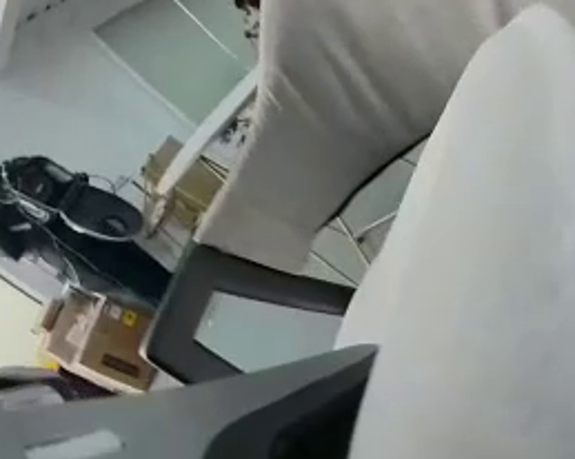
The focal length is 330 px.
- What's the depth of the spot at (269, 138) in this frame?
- 0.336m
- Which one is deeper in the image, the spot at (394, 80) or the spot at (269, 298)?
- the spot at (269, 298)
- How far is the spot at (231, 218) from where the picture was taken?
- 0.341m
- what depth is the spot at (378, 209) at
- 1.265m
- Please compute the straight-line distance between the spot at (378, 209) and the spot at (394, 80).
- 0.999m
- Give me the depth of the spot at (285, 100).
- 0.328m
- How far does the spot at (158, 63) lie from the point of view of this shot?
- 4.142m
